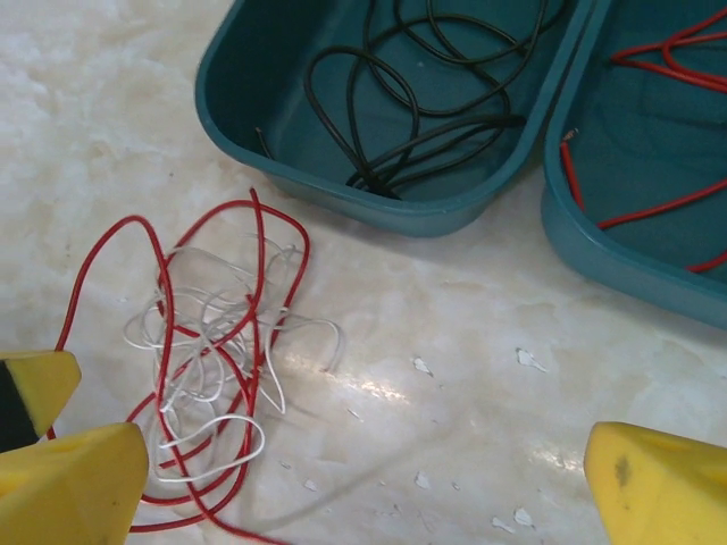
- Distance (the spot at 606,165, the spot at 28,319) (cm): 34.8
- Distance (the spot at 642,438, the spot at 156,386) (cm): 23.6
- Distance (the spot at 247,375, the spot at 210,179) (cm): 12.4
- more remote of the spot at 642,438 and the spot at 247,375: spot at 247,375
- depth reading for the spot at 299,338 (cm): 24.2
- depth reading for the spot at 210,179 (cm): 27.8
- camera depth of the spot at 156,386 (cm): 24.6
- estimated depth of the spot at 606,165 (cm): 23.9
